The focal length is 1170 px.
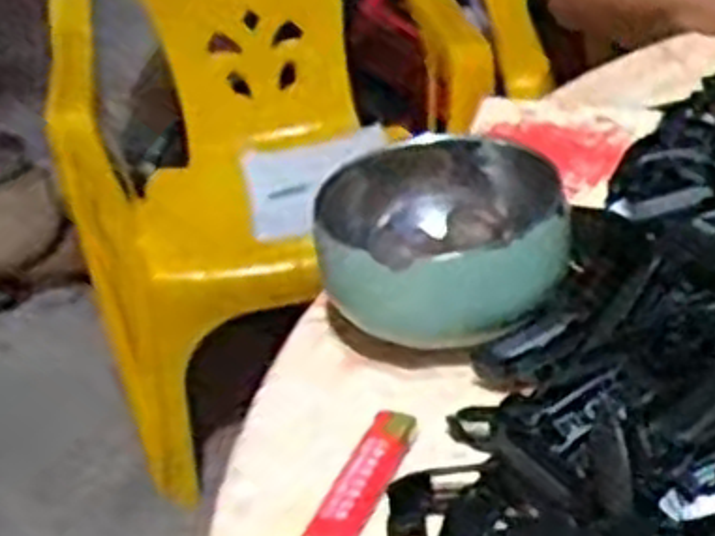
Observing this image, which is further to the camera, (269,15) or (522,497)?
(269,15)

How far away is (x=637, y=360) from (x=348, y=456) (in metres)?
0.13

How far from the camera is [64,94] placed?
4.682ft

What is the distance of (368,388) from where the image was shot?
54.2 centimetres

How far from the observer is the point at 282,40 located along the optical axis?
175.6 centimetres

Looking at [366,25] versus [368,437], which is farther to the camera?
[366,25]

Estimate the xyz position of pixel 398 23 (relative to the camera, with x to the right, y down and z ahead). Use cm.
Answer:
(7.5, -43.8, 211.3)

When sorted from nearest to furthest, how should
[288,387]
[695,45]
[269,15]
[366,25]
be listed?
[288,387] < [695,45] < [269,15] < [366,25]

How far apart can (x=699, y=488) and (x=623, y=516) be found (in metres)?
0.03

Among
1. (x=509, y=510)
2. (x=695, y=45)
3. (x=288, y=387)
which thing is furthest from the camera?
(x=695, y=45)

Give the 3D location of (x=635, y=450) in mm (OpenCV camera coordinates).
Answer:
(102, 68, 424)

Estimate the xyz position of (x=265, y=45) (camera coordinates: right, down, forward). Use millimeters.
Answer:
(-132, -324, 1742)

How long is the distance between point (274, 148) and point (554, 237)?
1102 mm

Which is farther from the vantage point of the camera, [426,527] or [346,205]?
[346,205]

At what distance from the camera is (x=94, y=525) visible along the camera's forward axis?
170.0 centimetres

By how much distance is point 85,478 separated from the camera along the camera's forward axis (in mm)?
1790

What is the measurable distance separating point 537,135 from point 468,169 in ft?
0.31

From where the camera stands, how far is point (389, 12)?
2067 millimetres

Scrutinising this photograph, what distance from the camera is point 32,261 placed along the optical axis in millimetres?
2203

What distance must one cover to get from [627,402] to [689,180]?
0.418ft

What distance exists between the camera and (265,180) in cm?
158.4

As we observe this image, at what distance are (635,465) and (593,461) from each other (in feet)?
0.07

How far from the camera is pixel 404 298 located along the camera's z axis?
513mm
